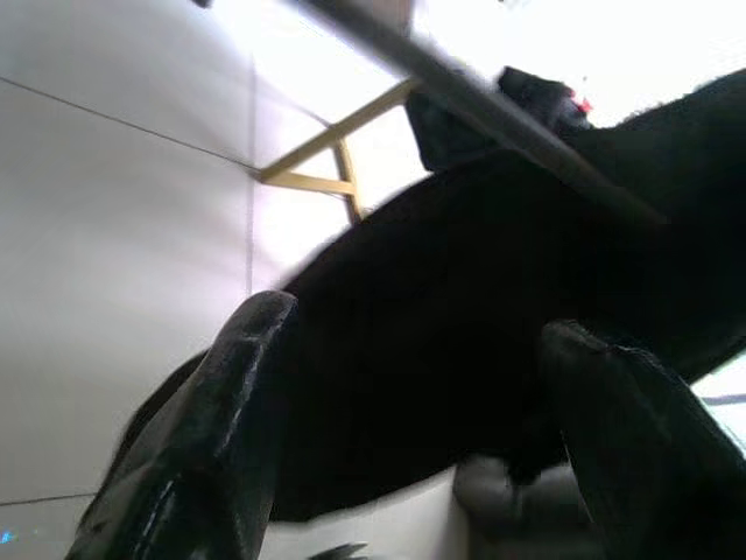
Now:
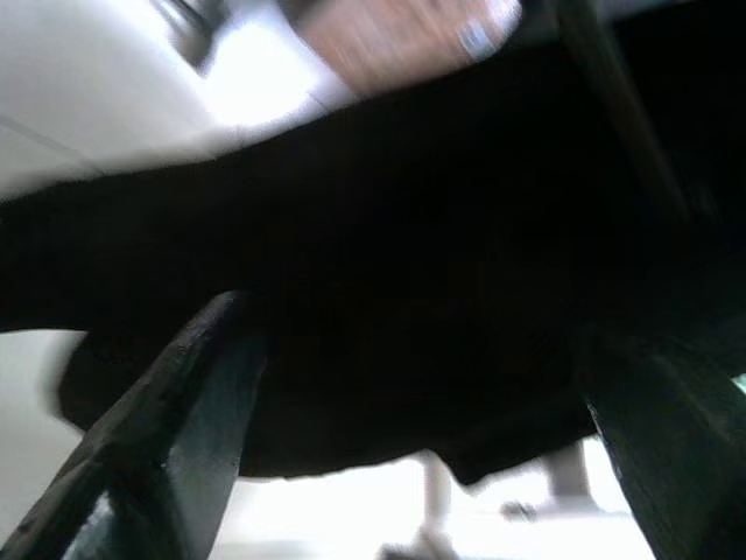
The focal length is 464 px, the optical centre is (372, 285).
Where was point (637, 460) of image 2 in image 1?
on the gripper
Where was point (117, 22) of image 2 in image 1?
out of view
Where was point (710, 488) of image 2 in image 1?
on the gripper
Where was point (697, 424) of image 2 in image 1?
on the gripper
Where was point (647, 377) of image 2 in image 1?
on the gripper
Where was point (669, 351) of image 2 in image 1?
on the gripper
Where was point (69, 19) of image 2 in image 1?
out of view
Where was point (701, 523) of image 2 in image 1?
on the gripper
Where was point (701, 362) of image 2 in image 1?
on the gripper
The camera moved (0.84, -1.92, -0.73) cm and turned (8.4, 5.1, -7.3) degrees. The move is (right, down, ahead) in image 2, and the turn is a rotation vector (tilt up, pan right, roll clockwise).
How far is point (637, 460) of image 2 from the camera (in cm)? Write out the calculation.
Match in image 1: it moves with the camera, so can't triangulate
Depth by eye ≈ 7.8 cm
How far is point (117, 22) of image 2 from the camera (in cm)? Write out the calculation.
Match in image 1: out of view, so can't triangulate
Depth by eye ≈ 85.3 cm
